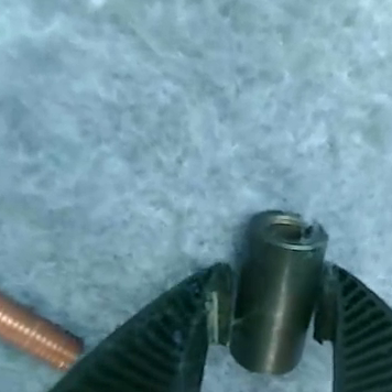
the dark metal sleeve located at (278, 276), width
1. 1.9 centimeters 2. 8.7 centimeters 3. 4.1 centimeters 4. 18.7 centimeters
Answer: 1.
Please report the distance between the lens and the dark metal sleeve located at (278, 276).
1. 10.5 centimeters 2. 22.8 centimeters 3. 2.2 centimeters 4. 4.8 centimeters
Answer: 1.
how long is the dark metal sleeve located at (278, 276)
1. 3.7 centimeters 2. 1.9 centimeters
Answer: 1.
